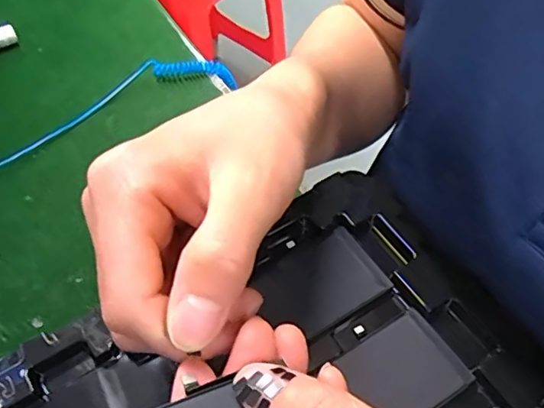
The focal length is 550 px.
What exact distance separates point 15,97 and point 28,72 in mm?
33

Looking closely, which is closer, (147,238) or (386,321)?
(147,238)

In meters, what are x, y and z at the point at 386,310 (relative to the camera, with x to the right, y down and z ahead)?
(0.057, 0.053, 0.266)

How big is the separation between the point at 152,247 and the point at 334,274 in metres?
0.132

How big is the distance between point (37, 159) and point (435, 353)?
1.076ft

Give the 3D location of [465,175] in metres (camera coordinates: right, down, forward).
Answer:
(0.077, -0.010, 0.221)

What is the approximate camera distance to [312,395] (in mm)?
136

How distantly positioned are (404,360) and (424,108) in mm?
114

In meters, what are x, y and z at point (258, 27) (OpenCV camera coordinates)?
(-0.033, -0.414, 1.366)

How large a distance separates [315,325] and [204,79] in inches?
11.22

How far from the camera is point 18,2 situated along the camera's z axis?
1.790ft

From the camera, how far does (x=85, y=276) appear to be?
35.6 centimetres

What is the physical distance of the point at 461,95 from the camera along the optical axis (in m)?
0.216

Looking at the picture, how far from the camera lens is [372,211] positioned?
0.956 feet

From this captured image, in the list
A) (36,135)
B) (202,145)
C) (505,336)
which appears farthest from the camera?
(36,135)

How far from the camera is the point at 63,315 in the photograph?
343mm

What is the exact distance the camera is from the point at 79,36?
0.504 metres

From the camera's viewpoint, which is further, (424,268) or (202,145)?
(424,268)

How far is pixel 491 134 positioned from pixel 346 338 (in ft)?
0.374

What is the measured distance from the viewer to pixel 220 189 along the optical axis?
0.573 feet

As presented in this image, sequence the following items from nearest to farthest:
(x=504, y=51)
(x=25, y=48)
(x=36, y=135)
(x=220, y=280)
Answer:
(x=220, y=280) < (x=504, y=51) < (x=36, y=135) < (x=25, y=48)

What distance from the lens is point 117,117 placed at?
453 millimetres

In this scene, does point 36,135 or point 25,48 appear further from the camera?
point 25,48
